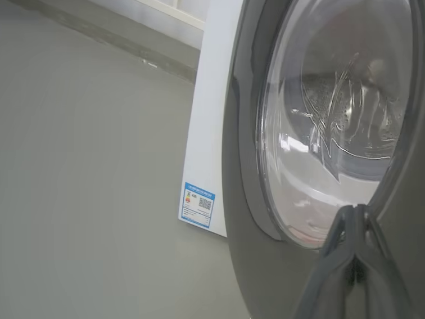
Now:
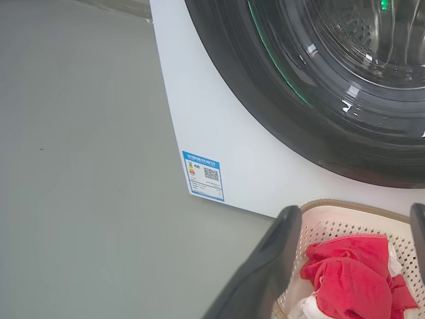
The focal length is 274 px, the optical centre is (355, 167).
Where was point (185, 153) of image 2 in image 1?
[187, 184]
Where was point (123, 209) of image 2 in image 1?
[115, 226]
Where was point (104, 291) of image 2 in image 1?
[94, 296]
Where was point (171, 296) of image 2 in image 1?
[154, 305]
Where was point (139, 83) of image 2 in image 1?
[136, 116]
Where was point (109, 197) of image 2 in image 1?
[102, 214]
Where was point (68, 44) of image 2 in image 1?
[71, 70]
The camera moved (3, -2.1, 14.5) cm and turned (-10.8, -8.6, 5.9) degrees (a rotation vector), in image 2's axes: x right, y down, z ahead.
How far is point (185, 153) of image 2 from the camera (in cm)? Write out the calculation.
Same point in image 1: (187, 184)
Lens distortion: small
Corrected for the turn = (187, 184) rotated by (10.8, 8.6, -5.9) degrees = (239, 147)
Parallax in x = 239 − 185 = 54 px
Pixels from centre = 239 − 355 = -116 px
Depth = (focal length × move right − pixels from centre × move ahead) / parallax = (274 × 3 − (-116) × 14.5) / 54 = (822 − (-1682)) / 54 = 2504 / 54 = 46.4 cm
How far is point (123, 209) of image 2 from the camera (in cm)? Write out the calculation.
Same point in image 1: (115, 226)
Lens distortion: too large to triangulate
Depth by eye ≈ 50.1 cm
